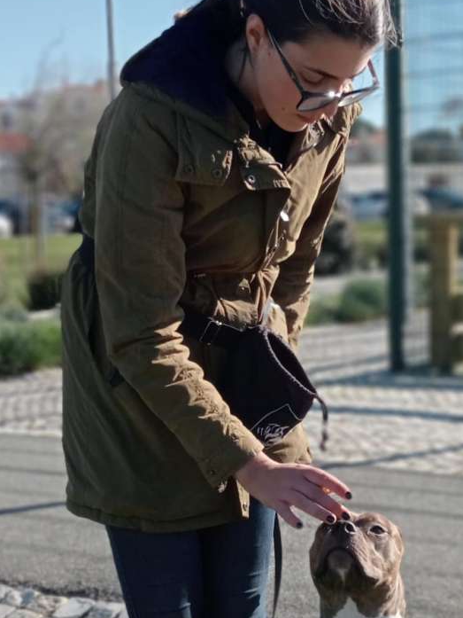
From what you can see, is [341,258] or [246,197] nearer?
[246,197]

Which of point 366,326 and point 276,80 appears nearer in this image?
point 276,80

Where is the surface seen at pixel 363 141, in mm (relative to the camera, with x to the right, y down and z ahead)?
(3047, -3845, 28879)

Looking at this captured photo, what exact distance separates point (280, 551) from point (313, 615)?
210cm

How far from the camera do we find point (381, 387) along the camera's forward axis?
11083mm

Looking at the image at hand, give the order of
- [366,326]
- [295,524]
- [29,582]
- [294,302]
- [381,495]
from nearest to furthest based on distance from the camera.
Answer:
[295,524]
[294,302]
[29,582]
[381,495]
[366,326]

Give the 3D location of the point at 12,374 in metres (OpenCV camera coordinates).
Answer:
(-2.21, 0.67, 12.74)

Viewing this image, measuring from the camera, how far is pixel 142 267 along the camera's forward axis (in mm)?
2538

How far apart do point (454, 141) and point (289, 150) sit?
33.8 ft

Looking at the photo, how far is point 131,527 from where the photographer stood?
273 centimetres

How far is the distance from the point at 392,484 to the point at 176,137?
4.99 metres

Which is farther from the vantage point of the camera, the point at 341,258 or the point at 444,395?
the point at 341,258

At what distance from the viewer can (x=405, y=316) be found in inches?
467

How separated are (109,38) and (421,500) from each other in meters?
3.13

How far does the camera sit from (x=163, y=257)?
8.36 feet

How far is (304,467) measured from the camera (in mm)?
2551

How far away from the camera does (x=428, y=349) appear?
12049mm

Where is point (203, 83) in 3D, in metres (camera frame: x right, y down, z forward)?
(-0.06, -0.45, 2.56)

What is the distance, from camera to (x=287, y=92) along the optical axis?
2574 millimetres

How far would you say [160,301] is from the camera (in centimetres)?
255

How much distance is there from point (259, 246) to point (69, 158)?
76.2ft

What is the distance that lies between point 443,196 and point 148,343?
39.9ft

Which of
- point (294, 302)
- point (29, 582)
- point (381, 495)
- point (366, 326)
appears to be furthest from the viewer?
point (366, 326)
